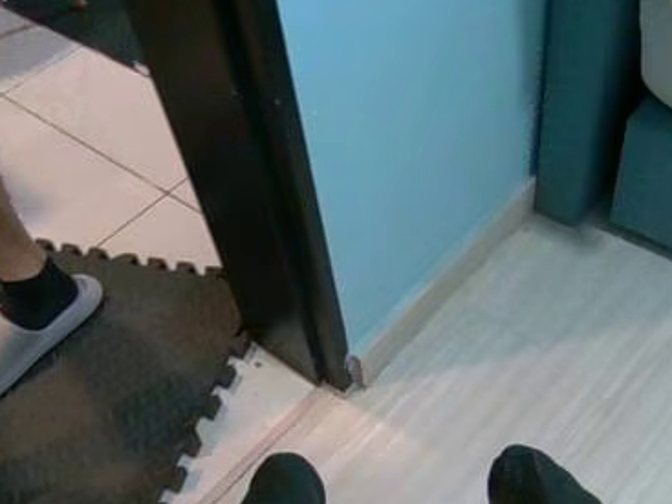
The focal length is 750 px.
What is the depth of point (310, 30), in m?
0.626
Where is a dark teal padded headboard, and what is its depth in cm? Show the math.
Pixel: (588, 30)
Edge pixels: (545, 71), (640, 78)
Apparent span = √((640 - 545)² + (78 - 71)²) = 95 px
True span ≈ 11.4 cm
Distance = focal length × true span / apparent span = 750 × 11.4 / 95 = 90.0 cm
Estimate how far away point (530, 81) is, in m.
0.937
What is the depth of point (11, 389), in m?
1.010
